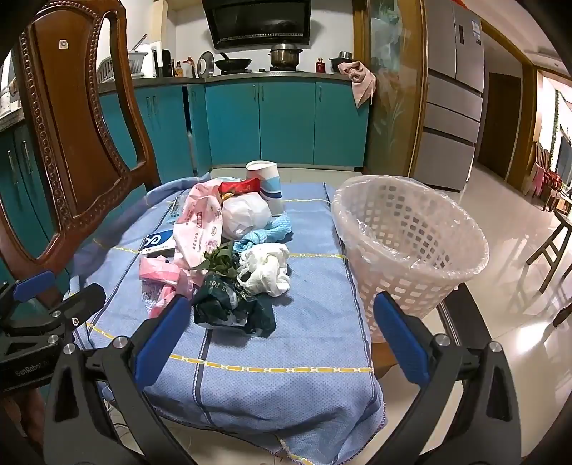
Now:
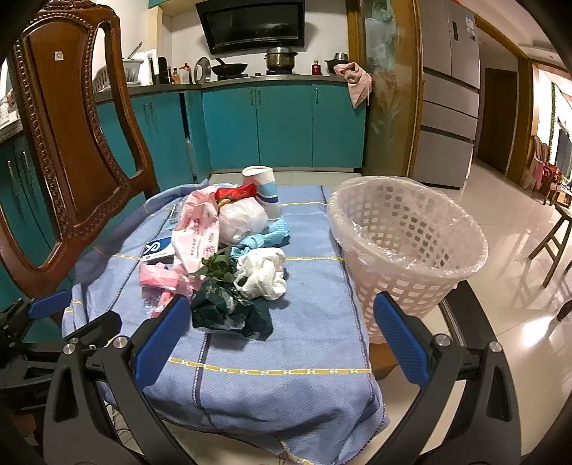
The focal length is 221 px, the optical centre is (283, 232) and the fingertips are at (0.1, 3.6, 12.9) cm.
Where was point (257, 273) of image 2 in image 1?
[261, 269]
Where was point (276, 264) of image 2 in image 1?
[280, 260]
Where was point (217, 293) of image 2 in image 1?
[221, 288]
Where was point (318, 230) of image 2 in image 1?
[321, 227]
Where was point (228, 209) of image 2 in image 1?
[231, 203]
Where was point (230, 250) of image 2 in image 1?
[233, 244]
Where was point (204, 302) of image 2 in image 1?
[207, 297]
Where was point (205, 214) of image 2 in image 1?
[208, 207]
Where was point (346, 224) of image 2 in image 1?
[351, 222]
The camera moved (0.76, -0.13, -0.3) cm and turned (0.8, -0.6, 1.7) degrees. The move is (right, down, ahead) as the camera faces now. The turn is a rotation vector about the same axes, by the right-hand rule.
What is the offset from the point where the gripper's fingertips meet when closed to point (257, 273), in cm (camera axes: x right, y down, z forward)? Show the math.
Match in image 1: (261, 269)
Lens distortion: small
Corrected for the turn = (261, 269) rotated by (-0.8, 0.6, -1.7) degrees = (264, 273)
Shift in x = 264 - 257 = 7 px, too small to triangulate
Depth ≈ 21.9 cm
Right of the camera = (x - centre x) · depth / focal length = (257 - 283) · 21.9 / 221 = -2.6 cm
Down from the camera = (y - centre y) · depth / focal length = (273 - 232) · 21.9 / 221 = 4.1 cm
Offset = (right, down, depth) - fingertips = (-2.6, 4.1, 21.9) - (0.1, 3.6, 12.9) = (-2.7, 0.5, 9.0) cm
If I closed now, would that point be between the fingertips? no
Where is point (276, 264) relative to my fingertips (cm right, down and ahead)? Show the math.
Match in image 1: (280, 260)
Lens distortion: small
Corrected for the turn = (280, 260) rotated by (-0.8, 0.6, -1.7) degrees = (283, 263)
Shift in x = 283 - 276 = 7 px, too small to triangulate
Depth ≈ 23.8 cm
Right of the camera = (x - centre x) · depth / focal length = (276 - 283) · 23.8 / 221 = -0.8 cm
Down from the camera = (y - centre y) · depth / focal length = (264 - 232) · 23.8 / 221 = 3.4 cm
Offset = (right, down, depth) - fingertips = (-0.8, 3.4, 23.8) - (0.1, 3.6, 12.9) = (-0.9, -0.2, 10.9) cm
If I closed now, would that point be between the fingertips? no
